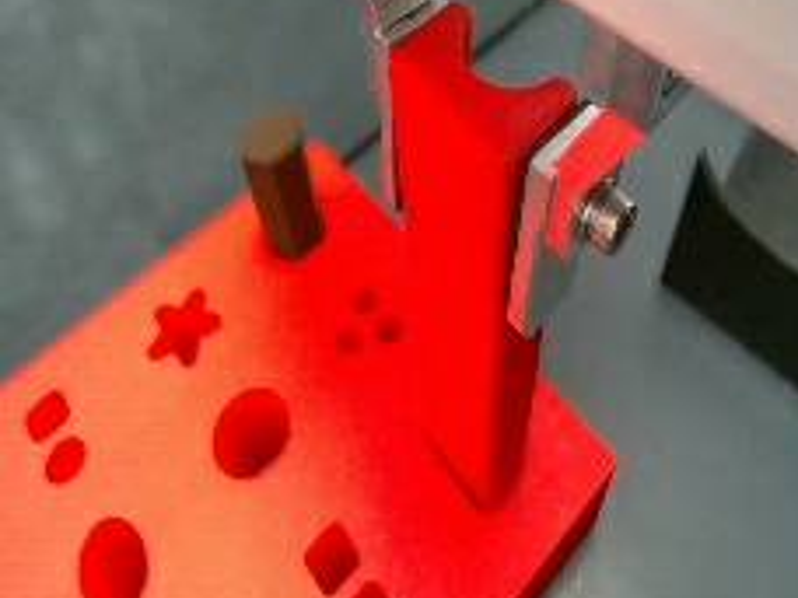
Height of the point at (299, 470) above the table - 2.0 inches.
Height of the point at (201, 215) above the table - 1.0 inches.
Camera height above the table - 10.6 inches.
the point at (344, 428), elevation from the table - 2.0 inches.
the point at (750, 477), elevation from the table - 0.0 inches.
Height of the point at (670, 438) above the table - 0.0 inches.
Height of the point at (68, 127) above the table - 3.1 inches.
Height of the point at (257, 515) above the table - 2.0 inches.
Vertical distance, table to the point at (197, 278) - 2.0 inches.
